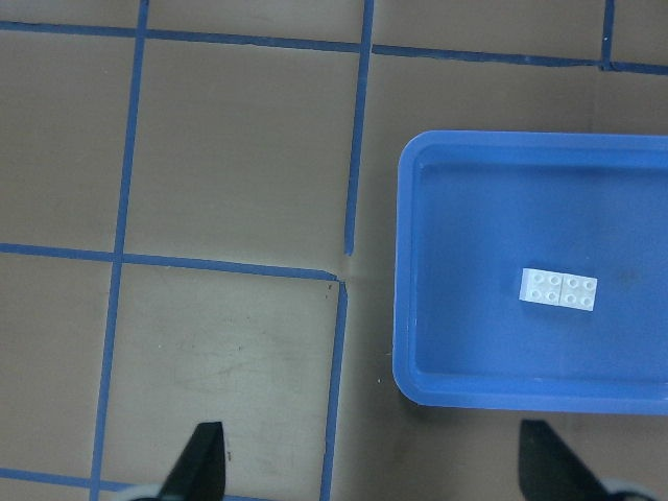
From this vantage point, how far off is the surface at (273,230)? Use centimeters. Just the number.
50.6
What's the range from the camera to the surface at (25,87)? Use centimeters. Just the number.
52.3
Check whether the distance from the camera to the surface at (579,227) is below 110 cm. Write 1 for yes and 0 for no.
1
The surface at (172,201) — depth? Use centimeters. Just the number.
51.2
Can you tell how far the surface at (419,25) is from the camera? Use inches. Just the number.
20.0
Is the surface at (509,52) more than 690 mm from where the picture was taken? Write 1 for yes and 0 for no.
0
